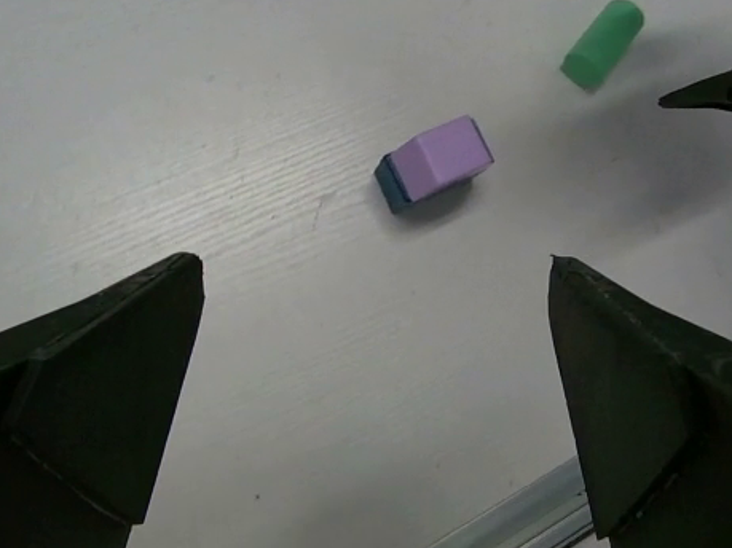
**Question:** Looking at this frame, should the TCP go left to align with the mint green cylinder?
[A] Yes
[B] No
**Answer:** [B]

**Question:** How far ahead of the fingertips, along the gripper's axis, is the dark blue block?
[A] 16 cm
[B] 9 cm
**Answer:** [A]

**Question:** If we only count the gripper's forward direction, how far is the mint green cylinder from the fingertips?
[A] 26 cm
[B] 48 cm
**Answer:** [A]

